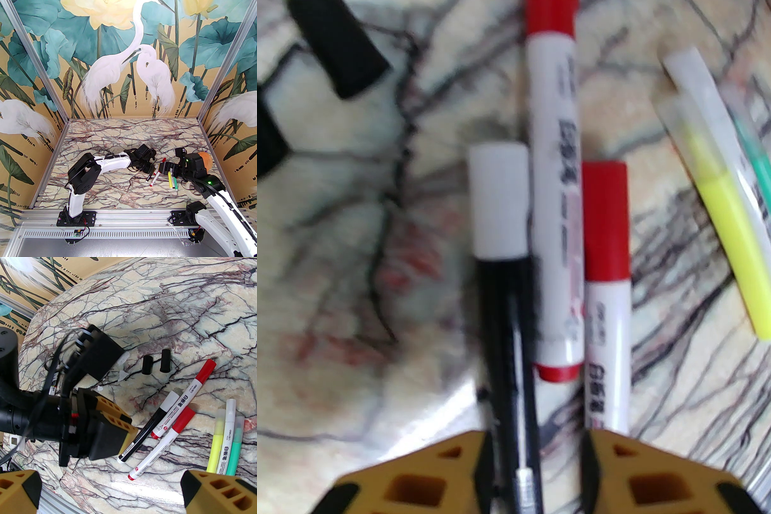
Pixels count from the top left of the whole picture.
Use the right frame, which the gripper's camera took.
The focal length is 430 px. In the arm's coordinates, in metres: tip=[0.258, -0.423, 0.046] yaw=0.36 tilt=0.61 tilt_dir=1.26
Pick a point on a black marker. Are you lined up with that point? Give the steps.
Black marker: at (506, 317)
Spot straight below the gripper: (469, 382)
Gap right in the image: about 0.007 m
Gap up in the image: about 0.024 m
Image right, in the arm's axes = (cos(yaw), sin(yaw)) = (cos(0.36), sin(0.36)) = (0.936, 0.352)
Image up, in the arm's axes = (-sin(yaw), cos(yaw)) = (-0.352, 0.936)
Move = gap right * image right + gap up * image up = 0.007 * (0.936, 0.352) + 0.024 * (-0.352, 0.936) = (-0.002, 0.025) m
Goal = tip + move = (0.258, -0.423) + (-0.002, 0.025) = (0.256, -0.398) m
Distance to move = sqrt((-0.002)^2 + 0.025^2) = 0.025 m
Lined up (within 0.02 m)? 0.025 >= 0.02, so no
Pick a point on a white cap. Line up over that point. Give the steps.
White cap: at (498, 209)
Spot straight below the gripper: (469, 382)
Gap right in the image: about 0.004 m
Gap up in the image: about 0.053 m
Image right, in the arm's axes = (cos(yaw), sin(yaw)) = (cos(0.36), sin(0.36)) = (0.936, 0.352)
Image up, in the arm's axes = (-sin(yaw), cos(yaw)) = (-0.352, 0.936)
Move = gap right * image right + gap up * image up = 0.004 * (0.936, 0.352) + 0.053 * (-0.352, 0.936) = (-0.015, 0.051) m
Goal = tip + move = (0.258, -0.423) + (-0.015, 0.051) = (0.243, -0.372) m
Distance to move = sqrt((-0.015)^2 + 0.051^2) = 0.053 m
Already lined up (within 0.02 m)? 0.053 >= 0.02, so no
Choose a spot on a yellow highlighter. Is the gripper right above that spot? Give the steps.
Yellow highlighter: at (741, 230)
Spot straight below the gripper: (469, 382)
Gap right in the image: about 0.112 m
Gap up in the image: about 0.049 m
Image right, in the arm's axes = (cos(yaw), sin(yaw)) = (cos(0.36), sin(0.36)) = (0.936, 0.352)
Image up, in the arm's axes = (-sin(yaw), cos(yaw)) = (-0.352, 0.936)
Move = gap right * image right + gap up * image up = 0.112 * (0.936, 0.352) + 0.049 * (-0.352, 0.936) = (0.088, 0.085) m
Goal = tip + move = (0.258, -0.423) + (0.088, 0.085) = (0.346, -0.338) m
Distance to move = sqrt(0.088^2 + 0.085^2) = 0.122 m
Lined up (within 0.02 m)? 0.122 >= 0.02, so no
